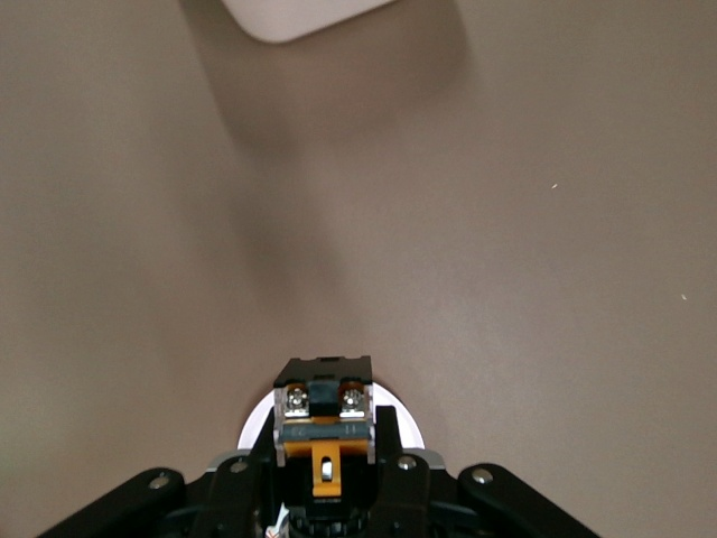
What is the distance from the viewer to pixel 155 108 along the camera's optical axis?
43.5 centimetres

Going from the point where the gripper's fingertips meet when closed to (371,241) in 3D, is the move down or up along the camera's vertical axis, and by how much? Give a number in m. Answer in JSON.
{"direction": "up", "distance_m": 0.089}

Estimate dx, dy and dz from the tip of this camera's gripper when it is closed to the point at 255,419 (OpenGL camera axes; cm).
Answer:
(-9.1, -8.4, -25.4)

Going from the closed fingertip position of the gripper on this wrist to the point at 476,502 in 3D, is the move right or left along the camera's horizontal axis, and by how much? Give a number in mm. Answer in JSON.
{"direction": "right", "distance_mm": 38}

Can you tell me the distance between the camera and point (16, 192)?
1.444 feet

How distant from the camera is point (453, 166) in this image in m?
0.43

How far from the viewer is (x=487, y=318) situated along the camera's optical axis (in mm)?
426

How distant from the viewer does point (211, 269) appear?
1.425 feet

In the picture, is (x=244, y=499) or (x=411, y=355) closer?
(x=244, y=499)

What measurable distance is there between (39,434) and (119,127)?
32.5 centimetres

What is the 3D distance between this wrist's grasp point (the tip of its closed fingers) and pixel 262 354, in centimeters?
28.4

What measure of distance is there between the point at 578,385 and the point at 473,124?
0.906ft

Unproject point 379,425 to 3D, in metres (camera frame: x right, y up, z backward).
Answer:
(0.006, -0.050, -0.141)

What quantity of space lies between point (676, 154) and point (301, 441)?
467 millimetres

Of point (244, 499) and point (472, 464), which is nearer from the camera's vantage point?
point (244, 499)

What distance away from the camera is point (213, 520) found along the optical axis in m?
0.09

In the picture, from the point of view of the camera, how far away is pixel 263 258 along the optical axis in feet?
1.42

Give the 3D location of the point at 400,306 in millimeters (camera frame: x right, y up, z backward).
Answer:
(39, -35, -429)

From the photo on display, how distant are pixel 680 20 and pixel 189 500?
558 millimetres

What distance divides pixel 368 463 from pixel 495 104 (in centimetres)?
39.1

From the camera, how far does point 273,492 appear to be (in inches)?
4.99

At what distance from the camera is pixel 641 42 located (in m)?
0.42

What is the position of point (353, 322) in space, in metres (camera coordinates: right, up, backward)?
(-0.008, -0.051, -0.430)

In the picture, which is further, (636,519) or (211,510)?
(636,519)

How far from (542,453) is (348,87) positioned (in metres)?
0.41
